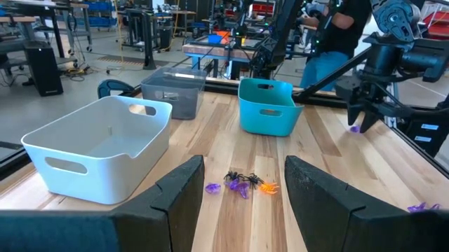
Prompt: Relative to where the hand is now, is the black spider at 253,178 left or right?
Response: Right

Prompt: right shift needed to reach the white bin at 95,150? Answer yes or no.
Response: No

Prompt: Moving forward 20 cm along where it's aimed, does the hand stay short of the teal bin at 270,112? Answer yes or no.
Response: Yes

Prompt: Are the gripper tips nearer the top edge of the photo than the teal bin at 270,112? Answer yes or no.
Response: No

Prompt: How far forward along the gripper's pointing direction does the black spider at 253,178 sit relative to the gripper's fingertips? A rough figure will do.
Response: Approx. 23 cm

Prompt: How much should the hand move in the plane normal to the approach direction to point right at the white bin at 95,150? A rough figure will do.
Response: Left: 25 cm, then down: 12 cm

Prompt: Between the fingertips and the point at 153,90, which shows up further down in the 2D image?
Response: The fingertips

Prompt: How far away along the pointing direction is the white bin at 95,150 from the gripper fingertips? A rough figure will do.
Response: Approx. 27 cm

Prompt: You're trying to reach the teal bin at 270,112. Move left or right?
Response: Right

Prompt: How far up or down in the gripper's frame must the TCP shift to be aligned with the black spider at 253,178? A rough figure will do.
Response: Down: 15 cm

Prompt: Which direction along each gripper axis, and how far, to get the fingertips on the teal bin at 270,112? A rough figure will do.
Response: Right: 9 cm, then down: 9 cm, then forward: 40 cm

